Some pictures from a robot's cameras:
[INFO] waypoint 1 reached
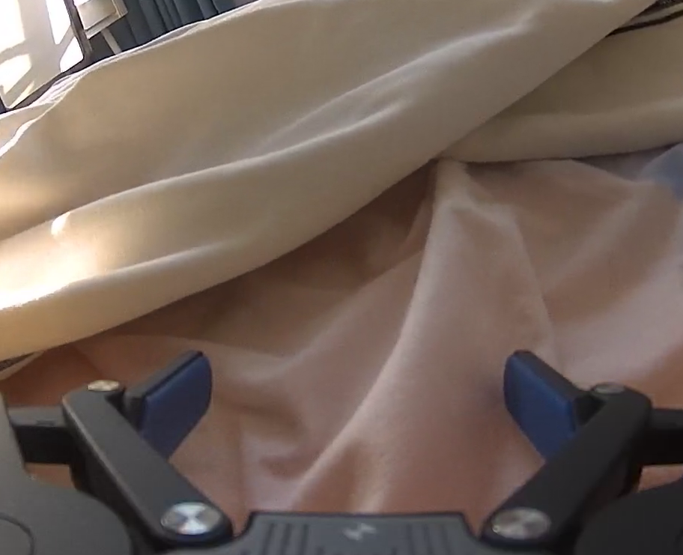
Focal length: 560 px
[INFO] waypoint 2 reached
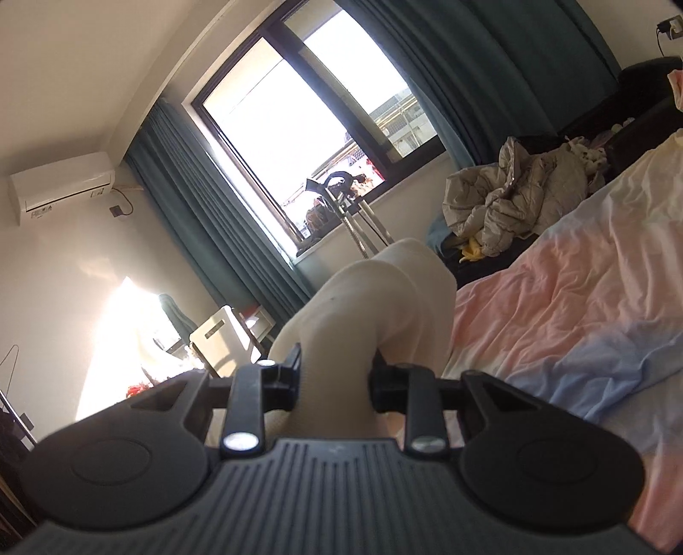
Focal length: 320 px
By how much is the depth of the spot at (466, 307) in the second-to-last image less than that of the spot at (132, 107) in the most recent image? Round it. 157 cm.
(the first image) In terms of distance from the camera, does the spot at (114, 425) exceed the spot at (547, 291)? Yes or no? No.
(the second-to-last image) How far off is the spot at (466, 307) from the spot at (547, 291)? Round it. 4 cm.
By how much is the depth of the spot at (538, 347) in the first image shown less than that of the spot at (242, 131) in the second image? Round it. 186 cm.
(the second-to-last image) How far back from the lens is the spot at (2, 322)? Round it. 17 cm.
